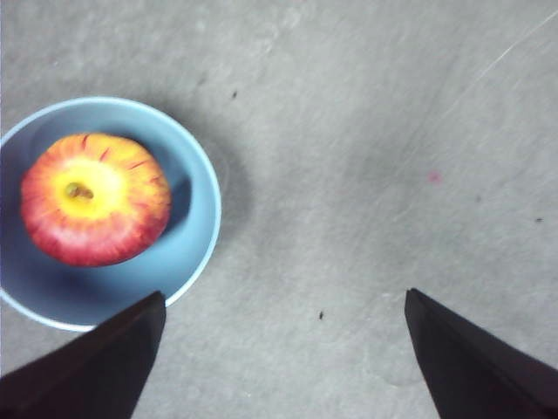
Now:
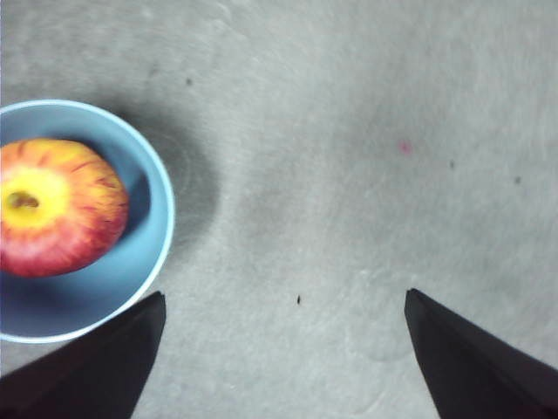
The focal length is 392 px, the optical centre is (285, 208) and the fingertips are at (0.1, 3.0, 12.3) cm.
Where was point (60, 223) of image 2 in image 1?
[114, 216]
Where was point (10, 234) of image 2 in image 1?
[65, 222]
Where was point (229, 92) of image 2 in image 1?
[272, 108]
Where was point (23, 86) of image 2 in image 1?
[77, 83]
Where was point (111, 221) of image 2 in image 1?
[158, 219]
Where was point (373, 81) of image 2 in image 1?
[408, 111]
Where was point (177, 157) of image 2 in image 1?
[218, 164]
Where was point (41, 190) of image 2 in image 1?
[98, 183]
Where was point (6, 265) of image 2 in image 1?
[57, 252]
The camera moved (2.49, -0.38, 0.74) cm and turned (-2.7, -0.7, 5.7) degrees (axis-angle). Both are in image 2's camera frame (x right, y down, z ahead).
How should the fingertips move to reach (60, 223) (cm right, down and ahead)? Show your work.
In image 1: (114, 216)
Lens distortion: small
Corrected for the turn = (114, 216) rotated by (2.7, 0.7, -5.7) degrees = (121, 214)
Disparity in x = 121 - 60 = 61 px
Pixels from centre = 121 - 285 = -164 px
Depth = (focal length · move right - pixels from centre · move ahead) / disparity = (392 · 2.49 - (-164) · 0.74) / 61 = (976.08 - (-121.36)) / 61 = 1097.44 / 61 = 18.0 cm
Right of the camera = (x - centre x) · depth / focal length = (60 - 285) · 18.0 / 392 = -10.3 cm
Down from the camera = (y - centre y) · depth / focal length = (223 - 208) · 18.0 / 392 = 0.7 cm
Offset = (right, down, depth) - fingertips = (-10.3, 0.7, 18.0) - (0.1, 3.0, 12.3) = (-10.4, -2.3, 5.7) cm
Between the fingers? no
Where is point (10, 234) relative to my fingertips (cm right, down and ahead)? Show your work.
In image 1: (65, 222)
Lens distortion: small
Corrected for the turn = (65, 222) rotated by (2.7, 0.7, -5.7) degrees = (73, 225)
Disparity in x = 73 - 10 = 63 px
Pixels from centre = 73 - 285 = -212 px
Depth = (focal length · move right - pixels from centre · move ahead) / disparity = (392 · 2.49 - (-212) · 0.74) / 63 = (976.08 - (-156.88)) / 63 = 1132.96 / 63 = 18.0 cm
Right of the camera = (x - centre x) · depth / focal length = (10 - 285) · 18.0 / 392 = -12.6 cm
Down from the camera = (y - centre y) · depth / focal length = (234 - 208) · 18.0 / 392 = 1.2 cm
Offset = (right, down, depth) - fingertips = (-12.6, 1.2, 18.0) - (0.1, 3.0, 12.3) = (-12.7, -1.8, 5.7) cm
Between the fingers? no
